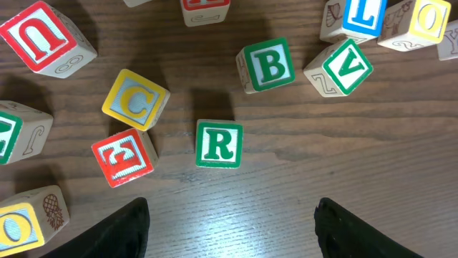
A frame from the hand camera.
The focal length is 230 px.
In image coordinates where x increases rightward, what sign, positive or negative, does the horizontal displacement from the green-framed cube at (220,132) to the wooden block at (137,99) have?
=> negative
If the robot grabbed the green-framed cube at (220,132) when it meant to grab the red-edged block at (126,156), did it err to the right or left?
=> right
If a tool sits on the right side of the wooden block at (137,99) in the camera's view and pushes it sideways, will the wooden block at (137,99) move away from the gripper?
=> yes
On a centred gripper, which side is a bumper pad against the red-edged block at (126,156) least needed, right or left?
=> right
